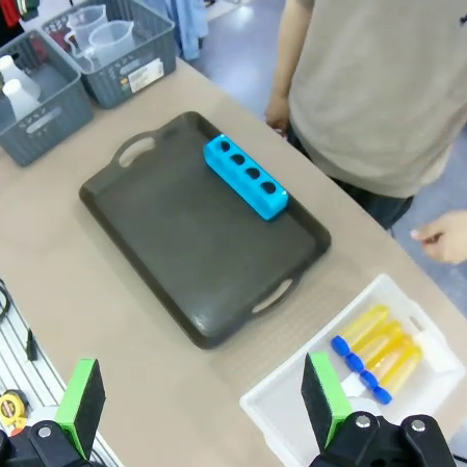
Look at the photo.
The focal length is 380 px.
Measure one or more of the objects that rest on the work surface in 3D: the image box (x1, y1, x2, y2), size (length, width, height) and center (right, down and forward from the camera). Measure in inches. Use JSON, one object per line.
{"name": "dark brown tray", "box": [80, 112, 331, 348], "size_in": [16.7, 11.2, 0.6], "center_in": [-2.7, -1.5, 26.1]}

